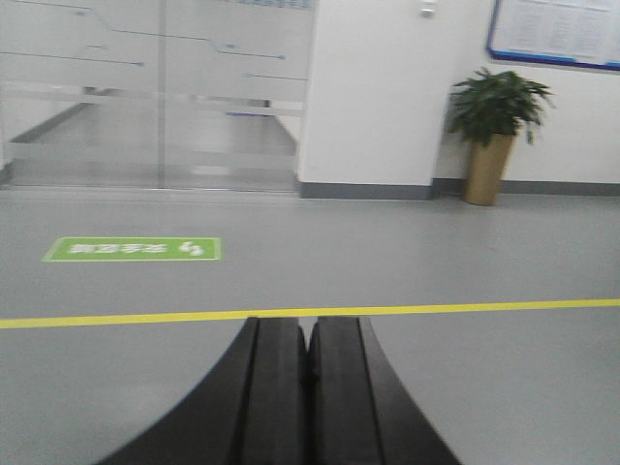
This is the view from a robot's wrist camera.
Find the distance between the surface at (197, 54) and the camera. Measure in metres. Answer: 2.88 metres
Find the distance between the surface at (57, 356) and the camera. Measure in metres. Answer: 1.49 metres
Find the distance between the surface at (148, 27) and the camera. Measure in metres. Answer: 2.78 metres
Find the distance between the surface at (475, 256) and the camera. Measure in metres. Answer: 2.50 metres
